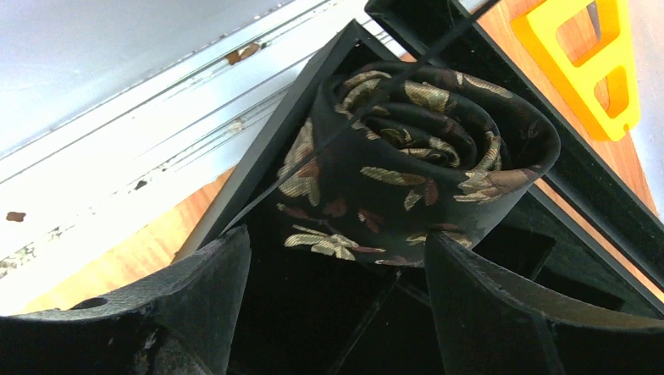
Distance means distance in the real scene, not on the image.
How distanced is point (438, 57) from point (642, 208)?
0.14 meters

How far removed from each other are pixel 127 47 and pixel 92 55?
0.065 feet

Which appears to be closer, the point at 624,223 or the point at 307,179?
the point at 307,179

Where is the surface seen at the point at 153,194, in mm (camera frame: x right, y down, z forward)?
(-111, 4, 230)

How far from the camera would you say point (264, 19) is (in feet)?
0.85

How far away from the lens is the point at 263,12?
0.26 m

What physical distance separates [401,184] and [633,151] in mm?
310

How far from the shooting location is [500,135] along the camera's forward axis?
13.8cm

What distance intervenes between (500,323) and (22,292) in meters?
0.24

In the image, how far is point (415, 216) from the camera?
128 millimetres

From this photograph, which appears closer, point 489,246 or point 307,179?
point 307,179

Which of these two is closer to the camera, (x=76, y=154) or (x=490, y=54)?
(x=490, y=54)

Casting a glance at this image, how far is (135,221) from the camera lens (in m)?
0.22

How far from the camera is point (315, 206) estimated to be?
0.484 feet

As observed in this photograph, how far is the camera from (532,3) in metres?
0.26

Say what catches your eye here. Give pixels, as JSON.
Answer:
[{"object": "black tie", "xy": [415, 155]}]

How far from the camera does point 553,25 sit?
254 millimetres

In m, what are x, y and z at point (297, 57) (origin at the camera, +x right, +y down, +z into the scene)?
(-0.025, -0.094, 0.267)
